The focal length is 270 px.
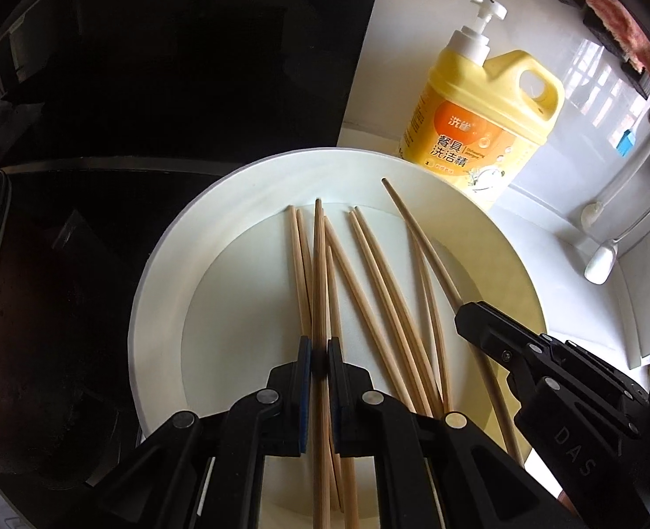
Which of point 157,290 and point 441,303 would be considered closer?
point 157,290

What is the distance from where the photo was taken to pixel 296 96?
20.3 cm

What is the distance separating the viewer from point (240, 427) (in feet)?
0.20

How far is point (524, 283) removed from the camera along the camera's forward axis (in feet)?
0.60

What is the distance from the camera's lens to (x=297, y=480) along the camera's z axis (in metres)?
0.13

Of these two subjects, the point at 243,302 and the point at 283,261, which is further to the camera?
the point at 283,261

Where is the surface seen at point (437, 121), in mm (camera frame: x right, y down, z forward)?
(98, -125, 197)

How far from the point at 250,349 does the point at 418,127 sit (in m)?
0.23

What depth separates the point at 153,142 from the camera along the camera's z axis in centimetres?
24.6

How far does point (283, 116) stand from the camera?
0.22 metres

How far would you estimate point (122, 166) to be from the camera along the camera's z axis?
0.26 m

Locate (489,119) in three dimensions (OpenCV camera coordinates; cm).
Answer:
(14.2, -12.7, 17.8)

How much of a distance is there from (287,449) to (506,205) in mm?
434

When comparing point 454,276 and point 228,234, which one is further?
point 454,276

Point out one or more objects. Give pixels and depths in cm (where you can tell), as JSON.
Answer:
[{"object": "loose chopsticks", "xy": [383, 290], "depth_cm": 20.5}, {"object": "white plate", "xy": [161, 291], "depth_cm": 13.8}, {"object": "dark hob", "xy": [99, 115]}]

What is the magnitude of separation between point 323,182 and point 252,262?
3.48 inches

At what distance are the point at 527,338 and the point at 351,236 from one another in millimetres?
163

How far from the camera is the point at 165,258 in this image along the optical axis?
139mm
